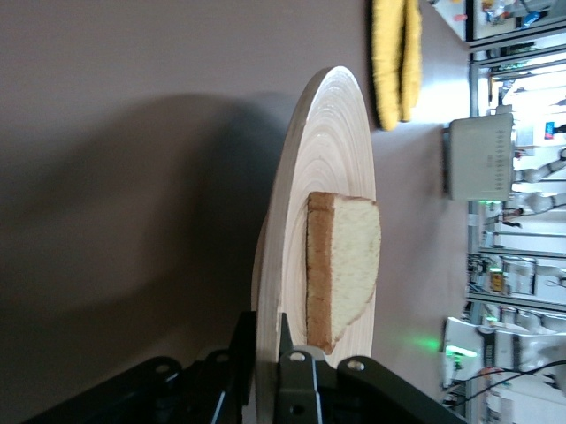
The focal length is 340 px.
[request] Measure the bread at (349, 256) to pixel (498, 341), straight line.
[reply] 102.6 cm
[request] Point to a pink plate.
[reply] I can't see the pink plate here.
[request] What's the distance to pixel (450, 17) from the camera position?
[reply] 106.7 cm
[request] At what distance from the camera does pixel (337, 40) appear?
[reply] 38.8 cm
